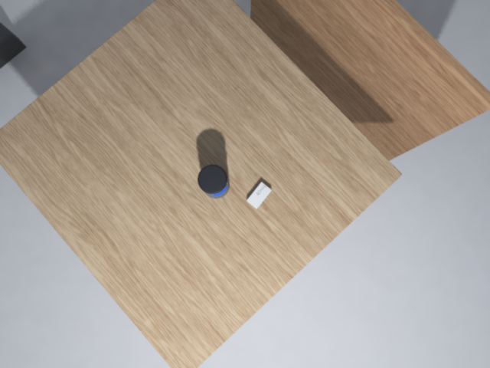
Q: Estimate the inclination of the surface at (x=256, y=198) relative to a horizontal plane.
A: 0 deg
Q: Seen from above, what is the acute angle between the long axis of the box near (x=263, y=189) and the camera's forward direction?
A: 40 deg
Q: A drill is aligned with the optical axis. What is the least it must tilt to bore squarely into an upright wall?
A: 83 deg
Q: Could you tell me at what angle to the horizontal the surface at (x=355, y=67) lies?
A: 90 deg
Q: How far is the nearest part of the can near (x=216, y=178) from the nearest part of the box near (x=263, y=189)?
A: 5.2cm
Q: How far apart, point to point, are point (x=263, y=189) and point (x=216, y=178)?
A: 15.0cm
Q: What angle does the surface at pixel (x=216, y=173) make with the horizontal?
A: 0 deg
